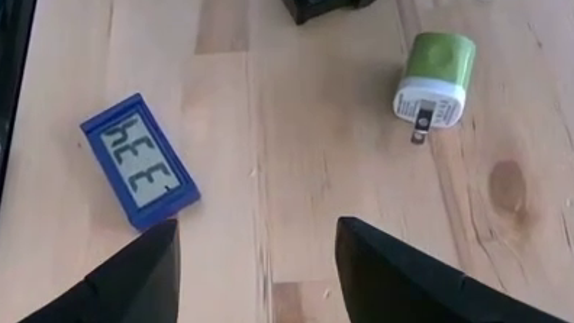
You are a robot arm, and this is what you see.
How far must the end effector move forward until its tips are level with the green-and-white plug in millimetres? No need to be exact. Say it as you would aloud.
one hundred thirteen millimetres

How far do you have to raise or lower the gripper, in its own frame, to point straight at the green-and-white plug in millimetres? No need to be exact. Say it as you would aloud.
up fourteen millimetres

Am I to the right of the green-and-white plug, meaning I should slide left?
no

